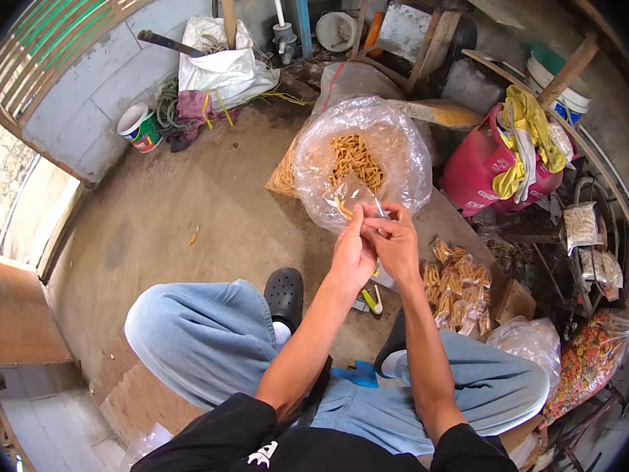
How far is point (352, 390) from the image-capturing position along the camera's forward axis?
417 mm

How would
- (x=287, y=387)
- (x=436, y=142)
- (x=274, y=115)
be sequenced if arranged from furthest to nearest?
1. (x=274, y=115)
2. (x=436, y=142)
3. (x=287, y=387)

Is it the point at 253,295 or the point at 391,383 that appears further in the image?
the point at 391,383

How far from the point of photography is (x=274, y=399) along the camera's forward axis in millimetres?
303

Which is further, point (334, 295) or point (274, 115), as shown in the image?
point (274, 115)

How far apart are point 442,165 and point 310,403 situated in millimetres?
835

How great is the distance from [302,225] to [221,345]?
0.53 meters

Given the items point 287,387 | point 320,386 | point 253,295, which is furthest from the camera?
point 253,295

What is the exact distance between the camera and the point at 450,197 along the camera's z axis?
2.554 feet

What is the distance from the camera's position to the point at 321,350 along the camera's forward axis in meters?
0.34

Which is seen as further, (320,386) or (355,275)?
(320,386)

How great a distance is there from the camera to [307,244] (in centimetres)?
77.7

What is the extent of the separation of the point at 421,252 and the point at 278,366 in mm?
618

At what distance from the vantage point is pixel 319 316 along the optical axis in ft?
1.15

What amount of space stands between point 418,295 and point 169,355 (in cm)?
37.3

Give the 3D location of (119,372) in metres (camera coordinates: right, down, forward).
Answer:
(-0.819, 0.563, 0.631)

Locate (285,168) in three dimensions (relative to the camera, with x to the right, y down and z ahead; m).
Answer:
(-0.086, -0.205, 0.708)

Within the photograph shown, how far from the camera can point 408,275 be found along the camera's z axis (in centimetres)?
35.4

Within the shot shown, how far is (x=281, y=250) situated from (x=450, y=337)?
57.2cm

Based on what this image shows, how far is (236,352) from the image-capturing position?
13.02 inches

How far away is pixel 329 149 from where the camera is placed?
59.3 centimetres

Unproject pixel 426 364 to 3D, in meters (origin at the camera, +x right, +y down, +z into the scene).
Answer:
(0.185, 0.208, 0.324)

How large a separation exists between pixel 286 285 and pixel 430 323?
1.404 ft
